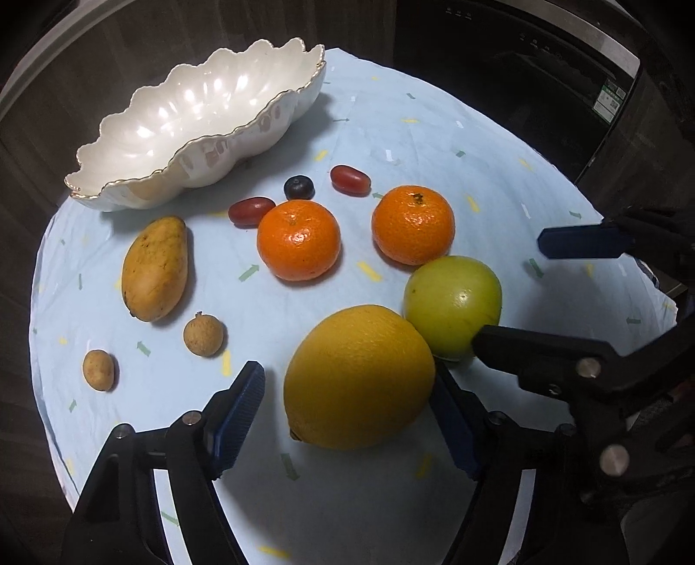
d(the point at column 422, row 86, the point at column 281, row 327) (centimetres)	31.3
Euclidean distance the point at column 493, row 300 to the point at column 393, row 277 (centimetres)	6.2
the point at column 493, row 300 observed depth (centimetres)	10.0
